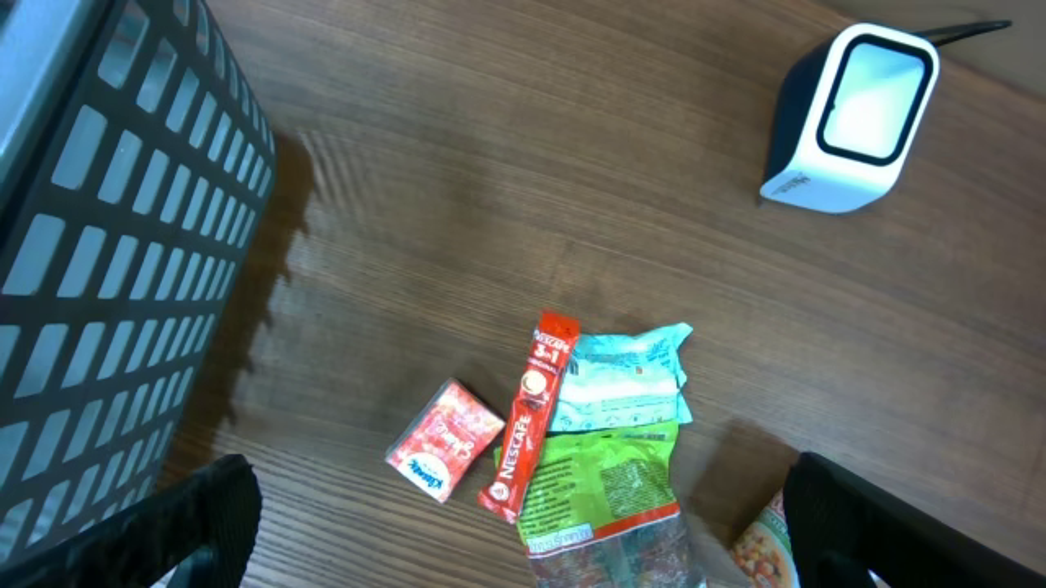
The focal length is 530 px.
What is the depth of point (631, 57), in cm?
44.2
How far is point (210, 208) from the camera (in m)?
0.287
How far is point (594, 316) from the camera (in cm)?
42.7
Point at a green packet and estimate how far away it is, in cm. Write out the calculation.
Pixel: (600, 490)
Edges: (526, 498), (667, 481)
Apparent size = √((667 - 526)² + (498 - 481)²) = 142 px
Real size ≈ 10.9 cm
Depth = focal length × real size / apparent size = 530 × 10.9 / 142 = 40.7 cm
